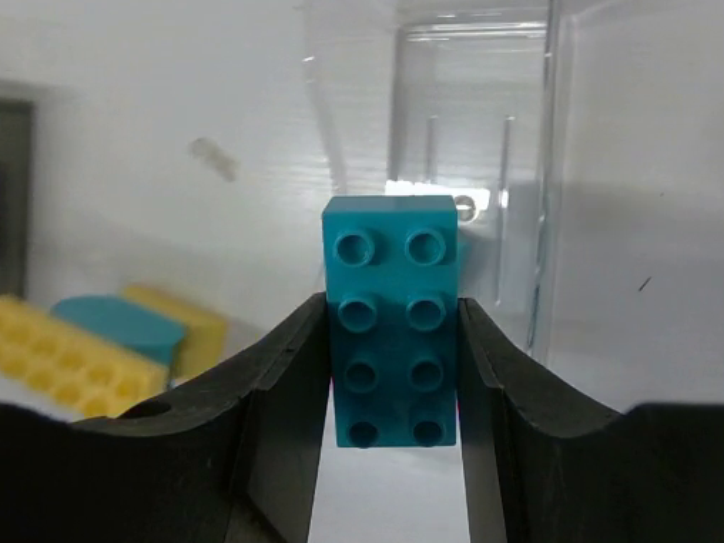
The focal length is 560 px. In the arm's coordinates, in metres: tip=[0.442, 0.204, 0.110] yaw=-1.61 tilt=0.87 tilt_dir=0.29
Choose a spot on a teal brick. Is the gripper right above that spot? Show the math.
Teal brick: at (388, 329)
Where the gripper would land: (393, 310)
Error right in the image ≈ 0.003 m
Error up in the image ≈ -0.003 m
Image right, in the arm's axes = (cos(yaw), sin(yaw)) = (cos(-1.61), sin(-1.61)) = (-0.039, -0.999)
Image up, in the arm's axes = (-sin(yaw), cos(yaw)) = (0.999, -0.039)
Move = error right · image right + error up · image up = 0.003 · (-0.039, -0.999) + (-0.003) · (0.999, -0.039) = (-0.003, -0.003) m
Goal = tip + move = (0.442, 0.204) + (-0.003, -0.003) = (0.439, 0.201) m
Length of the move = √((-0.003)² + (-0.003)²) = 0.004 m
Lined up (within 0.02 m)? 0.004 < 0.02, so yes
